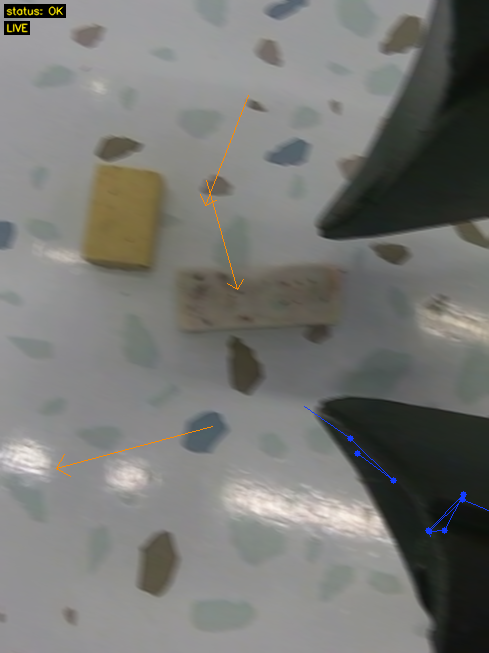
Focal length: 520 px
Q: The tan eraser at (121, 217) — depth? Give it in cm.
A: Approx. 17.0 centimetres
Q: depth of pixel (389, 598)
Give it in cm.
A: Approx. 17.3 centimetres
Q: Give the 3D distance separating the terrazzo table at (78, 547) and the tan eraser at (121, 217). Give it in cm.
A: Approx. 11.0 centimetres
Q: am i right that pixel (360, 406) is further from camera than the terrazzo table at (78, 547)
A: Nope
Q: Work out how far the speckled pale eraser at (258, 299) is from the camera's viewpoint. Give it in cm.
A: Approx. 16.9 centimetres
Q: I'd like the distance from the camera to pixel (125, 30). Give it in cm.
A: Approx. 18.8 centimetres
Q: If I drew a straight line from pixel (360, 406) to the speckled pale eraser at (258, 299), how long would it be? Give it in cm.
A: Approx. 5.3 centimetres
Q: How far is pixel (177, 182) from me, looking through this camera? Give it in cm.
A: Approx. 18.4 centimetres
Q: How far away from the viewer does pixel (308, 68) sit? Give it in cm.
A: Approx. 18.8 centimetres
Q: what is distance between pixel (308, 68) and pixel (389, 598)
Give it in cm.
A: Approx. 19.1 centimetres
